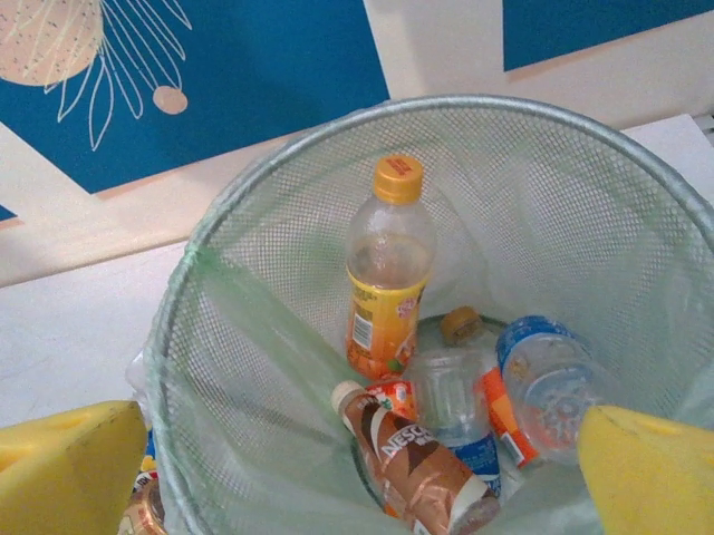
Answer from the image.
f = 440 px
Say whether the crushed blue bottle at (x=547, y=379) is less than 20 inches from the pincer tips. (yes/no) yes
To center the gripper's aim on the brown coffee bottle at (x=418, y=468), which vertical direction in the camera picture? Answer in a sentence. Pointing the TCP at the brown coffee bottle at (x=418, y=468) means moving it in the image down.
Is the orange-capped bottle at (x=385, y=268) within a radius of 15 inches around the gripper fingertips? (yes/no) yes
Give me the range from the camera to the brown coffee bottle at (x=418, y=468). (Unit: inches) Answer in a sentence. The depth of the brown coffee bottle at (x=418, y=468) is 11.6 inches.
left or right to line up w/ the brown coffee bottle at (x=418, y=468)? Answer in a sentence. Relative to the gripper, the brown coffee bottle at (x=418, y=468) is on the right.
